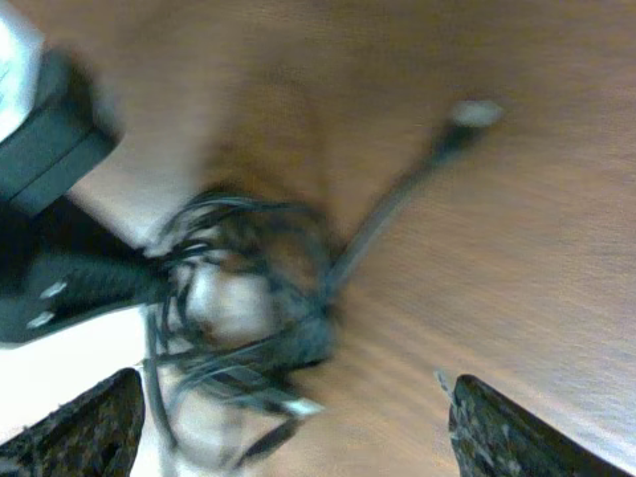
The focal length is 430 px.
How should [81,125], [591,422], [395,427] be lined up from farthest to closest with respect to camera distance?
[395,427], [591,422], [81,125]

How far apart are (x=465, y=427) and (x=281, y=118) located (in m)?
0.15

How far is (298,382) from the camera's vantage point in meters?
0.21

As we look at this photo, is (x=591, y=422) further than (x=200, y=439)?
No

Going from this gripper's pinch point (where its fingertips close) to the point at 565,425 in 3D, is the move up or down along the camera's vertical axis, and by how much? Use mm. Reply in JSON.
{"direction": "down", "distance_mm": 33}

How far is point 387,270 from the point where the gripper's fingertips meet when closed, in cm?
9.7

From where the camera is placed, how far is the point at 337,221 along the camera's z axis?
193 mm

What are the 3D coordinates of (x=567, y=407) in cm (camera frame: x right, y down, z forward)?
(9.0, 6.1, 15.7)

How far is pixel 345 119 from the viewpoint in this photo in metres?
0.19

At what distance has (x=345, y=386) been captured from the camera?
20.0cm

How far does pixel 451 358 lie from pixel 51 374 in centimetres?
30.3

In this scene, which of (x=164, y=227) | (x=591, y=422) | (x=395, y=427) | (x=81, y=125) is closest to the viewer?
(x=81, y=125)

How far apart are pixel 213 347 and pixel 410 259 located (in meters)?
0.12

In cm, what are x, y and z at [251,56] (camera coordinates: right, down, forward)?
(-3.2, -8.8, 20.5)

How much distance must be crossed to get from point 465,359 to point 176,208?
16.6 centimetres

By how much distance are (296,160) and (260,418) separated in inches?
5.33

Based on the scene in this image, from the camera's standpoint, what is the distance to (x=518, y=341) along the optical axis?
0.533ft

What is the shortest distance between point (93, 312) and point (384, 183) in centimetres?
15.4

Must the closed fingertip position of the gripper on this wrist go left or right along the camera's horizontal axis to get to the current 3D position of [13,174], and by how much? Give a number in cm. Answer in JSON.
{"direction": "left", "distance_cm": 9.4}

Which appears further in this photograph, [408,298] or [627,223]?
[408,298]

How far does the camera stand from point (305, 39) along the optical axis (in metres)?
0.19

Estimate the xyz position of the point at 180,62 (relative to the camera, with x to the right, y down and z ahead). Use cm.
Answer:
(-7.4, -9.4, 22.6)

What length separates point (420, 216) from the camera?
6.89 inches

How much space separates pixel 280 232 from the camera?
0.682 ft

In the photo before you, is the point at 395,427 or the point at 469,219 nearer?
the point at 469,219

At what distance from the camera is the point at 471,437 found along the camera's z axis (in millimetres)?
85

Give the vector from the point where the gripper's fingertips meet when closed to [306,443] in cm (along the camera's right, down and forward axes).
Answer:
(-0.2, 6.7, 11.9)
